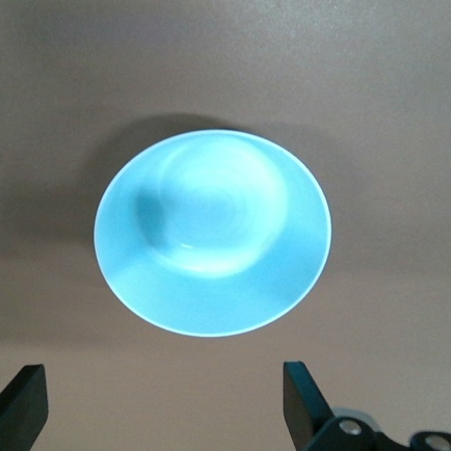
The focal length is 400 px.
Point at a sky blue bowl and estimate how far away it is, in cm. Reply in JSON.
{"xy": [213, 221], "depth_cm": 24.5}
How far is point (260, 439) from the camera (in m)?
0.34
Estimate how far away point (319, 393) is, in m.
0.12
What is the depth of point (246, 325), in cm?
22.7
